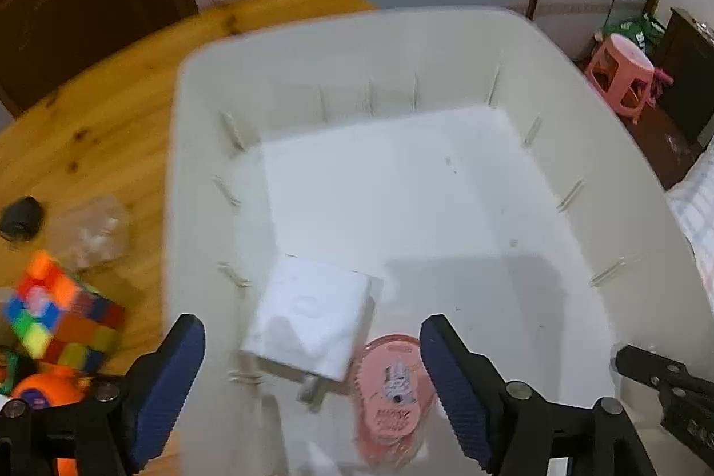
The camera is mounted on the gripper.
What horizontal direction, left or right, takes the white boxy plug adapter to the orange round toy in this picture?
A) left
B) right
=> A) left
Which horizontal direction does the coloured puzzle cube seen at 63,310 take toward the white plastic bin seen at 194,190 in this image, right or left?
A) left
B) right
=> B) right
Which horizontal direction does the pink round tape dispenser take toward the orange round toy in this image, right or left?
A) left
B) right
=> A) left
